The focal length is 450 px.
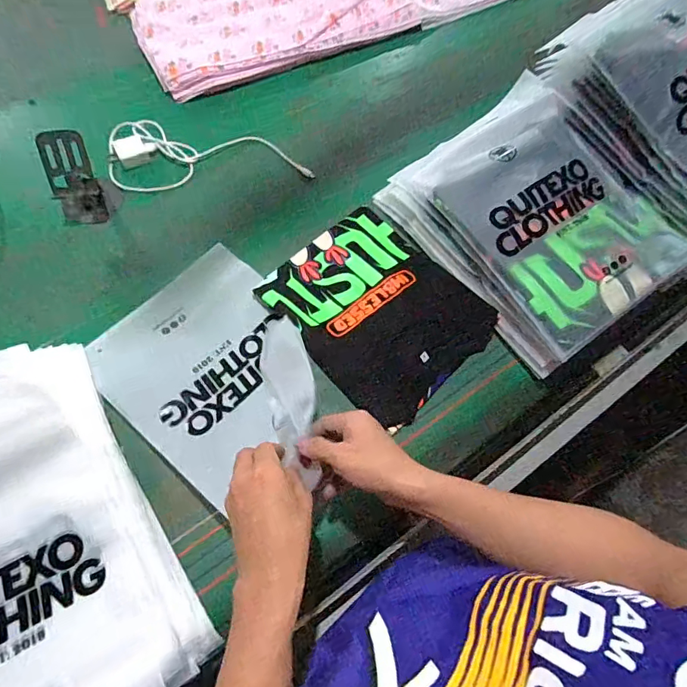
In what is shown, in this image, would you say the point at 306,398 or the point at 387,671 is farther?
the point at 306,398

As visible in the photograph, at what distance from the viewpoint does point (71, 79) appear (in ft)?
2.541

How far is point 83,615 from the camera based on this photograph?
46.1 centimetres

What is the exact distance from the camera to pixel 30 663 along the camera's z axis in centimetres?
44.4

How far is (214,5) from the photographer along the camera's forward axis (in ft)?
2.597

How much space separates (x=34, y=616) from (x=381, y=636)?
352 millimetres

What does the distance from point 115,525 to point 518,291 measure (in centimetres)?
53.1

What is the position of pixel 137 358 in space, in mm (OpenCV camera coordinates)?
(-262, 19, 581)

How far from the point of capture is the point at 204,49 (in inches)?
29.67

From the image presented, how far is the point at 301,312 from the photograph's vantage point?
0.607m

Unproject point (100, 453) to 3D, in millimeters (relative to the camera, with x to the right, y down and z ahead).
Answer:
(-270, 123, 511)

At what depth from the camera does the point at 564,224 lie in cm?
56.4

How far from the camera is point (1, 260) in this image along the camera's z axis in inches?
25.12

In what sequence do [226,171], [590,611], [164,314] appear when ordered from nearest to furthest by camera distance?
[590,611], [164,314], [226,171]

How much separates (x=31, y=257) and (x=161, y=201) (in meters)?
0.195

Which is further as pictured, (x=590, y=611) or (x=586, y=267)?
(x=586, y=267)

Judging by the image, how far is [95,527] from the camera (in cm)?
48.6

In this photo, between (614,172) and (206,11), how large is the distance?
2.395 feet

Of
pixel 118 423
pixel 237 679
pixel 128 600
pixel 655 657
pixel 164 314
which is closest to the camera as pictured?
pixel 655 657

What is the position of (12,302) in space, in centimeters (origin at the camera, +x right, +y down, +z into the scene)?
(-44.7, -5.5, 62.2)

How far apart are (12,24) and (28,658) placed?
98.1 cm

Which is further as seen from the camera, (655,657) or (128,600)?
(128,600)

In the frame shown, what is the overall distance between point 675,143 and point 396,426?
50.1cm
